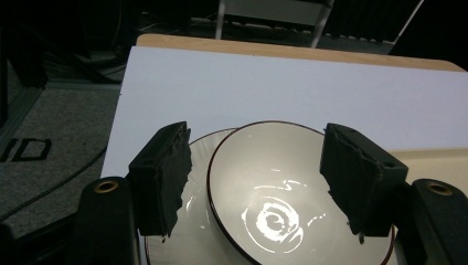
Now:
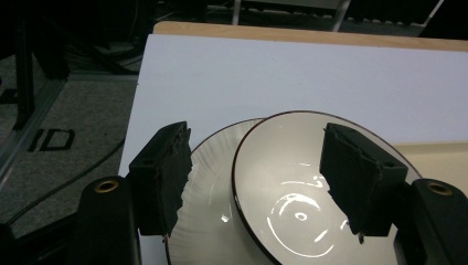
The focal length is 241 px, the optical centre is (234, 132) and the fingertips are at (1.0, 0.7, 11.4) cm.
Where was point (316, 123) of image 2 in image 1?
[287, 132]
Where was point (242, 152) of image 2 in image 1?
[216, 159]
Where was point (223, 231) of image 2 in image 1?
[200, 233]
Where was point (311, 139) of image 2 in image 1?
[282, 146]
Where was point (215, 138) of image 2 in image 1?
[194, 146]
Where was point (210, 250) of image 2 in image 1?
[188, 250]
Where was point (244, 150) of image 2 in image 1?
[219, 157]
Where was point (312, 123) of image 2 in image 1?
[283, 132]
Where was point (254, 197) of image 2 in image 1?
[229, 200]
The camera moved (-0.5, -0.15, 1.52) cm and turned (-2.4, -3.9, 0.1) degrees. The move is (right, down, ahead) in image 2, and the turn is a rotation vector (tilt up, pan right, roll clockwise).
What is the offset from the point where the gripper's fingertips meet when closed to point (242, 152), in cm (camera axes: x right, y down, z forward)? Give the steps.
Same point in image 1: (216, 159)
Lens distortion: small
With the camera's turn undone = (216, 159) rotated by (2.4, 3.9, -0.1) degrees = (233, 149)
Shift in x = 233 - 242 = -9 px, too small to triangulate
Estimated depth ≈ 14.2 cm
Right of the camera = (x - centre x) · depth / focal length = (242 - 234) · 14.2 / 241 = 0.5 cm
Down from the camera = (y - centre y) · depth / focal length = (152 - 132) · 14.2 / 241 = 1.2 cm
From the fingertips = (right, down, depth) - fingertips = (0.5, 1.2, 14.2) - (1.0, 0.7, 11.4) = (-0.5, 0.5, 2.8) cm
Would the fingertips close on that exact spot? no
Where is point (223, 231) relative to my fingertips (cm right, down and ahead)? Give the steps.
Same point in image 1: (200, 233)
Lens distortion: small
With the camera's turn undone = (200, 233) rotated by (2.4, 3.9, -0.1) degrees = (217, 221)
Shift in y = 221 - 231 = -10 px
Pixels from centre = 221 - 132 = 89 px
Depth = (focal length · move down - pixels from centre · move ahead) / shift = (241 · (-0.15) - 89 · 1.52) / (-10) = (-36.15 - 135.28) / (-10) = -171.43 / (-10) = 17.1 cm
Right of the camera = (x - centre x) · depth / focal length = (223 - 234) · 17.1 / 241 = -0.8 cm
Down from the camera = (y - centre y) · depth / focal length = (231 - 132) · 17.1 / 241 = 7.0 cm
From the fingertips = (right, down, depth) - fingertips = (-0.8, 7.0, 17.1) - (1.0, 0.7, 11.4) = (-1.8, 6.3, 5.7) cm
Would the fingertips close on that exact spot? no
